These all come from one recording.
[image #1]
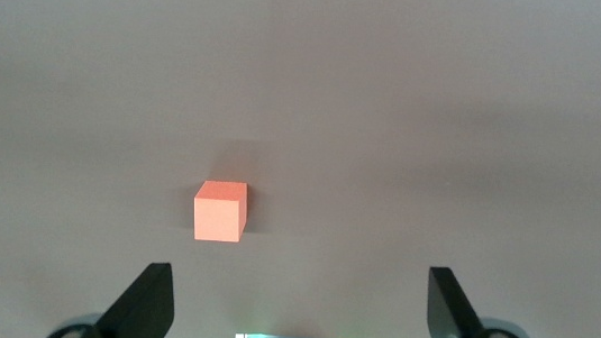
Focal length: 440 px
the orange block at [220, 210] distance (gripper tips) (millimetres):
449
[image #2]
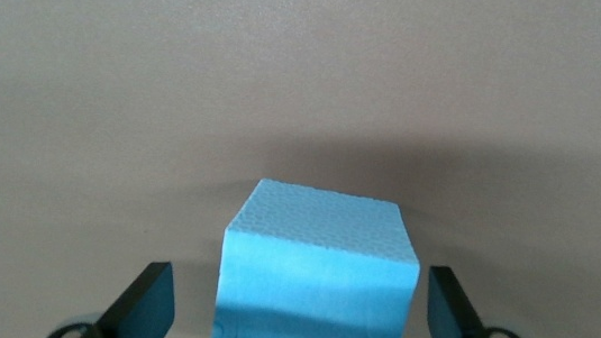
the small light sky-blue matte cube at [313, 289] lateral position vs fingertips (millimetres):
5 right
